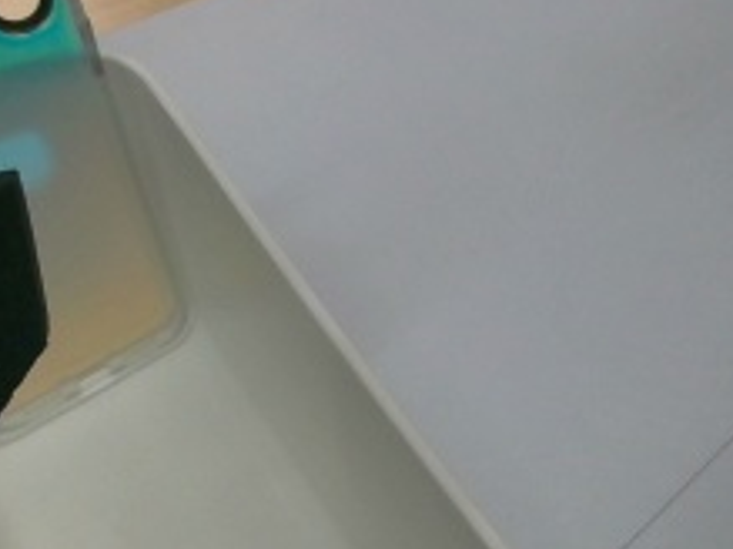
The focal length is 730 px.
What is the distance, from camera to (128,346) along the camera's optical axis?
245mm

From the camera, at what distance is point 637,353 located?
27.5 centimetres

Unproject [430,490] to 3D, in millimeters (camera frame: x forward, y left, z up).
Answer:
(151, -13, -44)

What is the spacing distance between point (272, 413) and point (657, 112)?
239mm

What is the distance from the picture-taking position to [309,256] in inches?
11.01

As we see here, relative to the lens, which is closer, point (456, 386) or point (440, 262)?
point (456, 386)

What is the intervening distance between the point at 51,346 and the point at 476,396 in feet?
0.47

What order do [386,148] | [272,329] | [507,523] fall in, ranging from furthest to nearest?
[386,148] → [507,523] → [272,329]

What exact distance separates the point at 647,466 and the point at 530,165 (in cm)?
13.4

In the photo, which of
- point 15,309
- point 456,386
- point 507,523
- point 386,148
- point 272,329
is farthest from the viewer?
point 386,148

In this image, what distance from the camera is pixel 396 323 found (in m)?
0.27

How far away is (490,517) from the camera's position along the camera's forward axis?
236mm

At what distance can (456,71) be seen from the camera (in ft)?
1.13

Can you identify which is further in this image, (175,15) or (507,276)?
(175,15)

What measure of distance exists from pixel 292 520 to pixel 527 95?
0.22 metres

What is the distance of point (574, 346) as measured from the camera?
27.4cm

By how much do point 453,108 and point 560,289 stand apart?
10.0 cm

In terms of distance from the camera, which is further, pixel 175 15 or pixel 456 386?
pixel 175 15

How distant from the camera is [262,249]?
0.17 meters

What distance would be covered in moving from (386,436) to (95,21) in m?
0.30

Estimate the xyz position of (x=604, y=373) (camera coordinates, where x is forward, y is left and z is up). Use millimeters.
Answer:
(269, -87, -36)

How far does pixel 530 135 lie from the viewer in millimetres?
329

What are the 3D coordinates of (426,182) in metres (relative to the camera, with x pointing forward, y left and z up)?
(0.306, -0.025, 0.039)
